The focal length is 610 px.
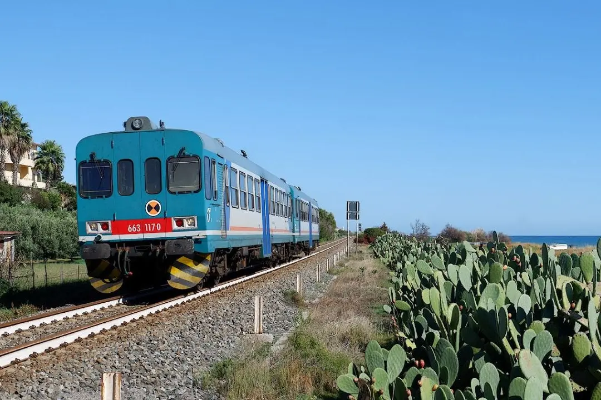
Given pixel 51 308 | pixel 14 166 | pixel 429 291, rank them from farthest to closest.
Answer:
pixel 14 166 > pixel 51 308 > pixel 429 291

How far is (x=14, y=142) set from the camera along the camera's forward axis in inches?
1635

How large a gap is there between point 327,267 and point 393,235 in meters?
12.6

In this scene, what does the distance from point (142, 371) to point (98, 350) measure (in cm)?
105

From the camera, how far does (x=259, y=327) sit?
8.98 m

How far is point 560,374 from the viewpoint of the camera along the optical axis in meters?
2.92

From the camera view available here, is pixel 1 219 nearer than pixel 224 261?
No

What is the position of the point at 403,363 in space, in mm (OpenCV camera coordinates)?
(676, 1070, 4020)

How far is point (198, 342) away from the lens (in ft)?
27.6

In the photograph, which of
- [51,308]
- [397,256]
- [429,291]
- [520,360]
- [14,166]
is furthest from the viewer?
[14,166]

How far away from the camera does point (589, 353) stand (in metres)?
3.61

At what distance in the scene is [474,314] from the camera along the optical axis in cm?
429

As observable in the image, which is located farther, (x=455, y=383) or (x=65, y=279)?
(x=65, y=279)

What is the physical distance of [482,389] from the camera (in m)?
3.36

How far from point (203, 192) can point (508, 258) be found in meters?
6.19

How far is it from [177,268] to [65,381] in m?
6.17

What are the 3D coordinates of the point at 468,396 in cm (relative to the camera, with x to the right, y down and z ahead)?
(89, 105, 327)

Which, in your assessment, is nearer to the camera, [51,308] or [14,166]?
[51,308]

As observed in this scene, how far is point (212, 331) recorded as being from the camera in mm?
9273

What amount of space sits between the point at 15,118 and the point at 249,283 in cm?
3186

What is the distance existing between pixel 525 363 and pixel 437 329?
1.92m

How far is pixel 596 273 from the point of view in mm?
5691

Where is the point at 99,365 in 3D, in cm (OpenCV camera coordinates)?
(-220, 182, 674)
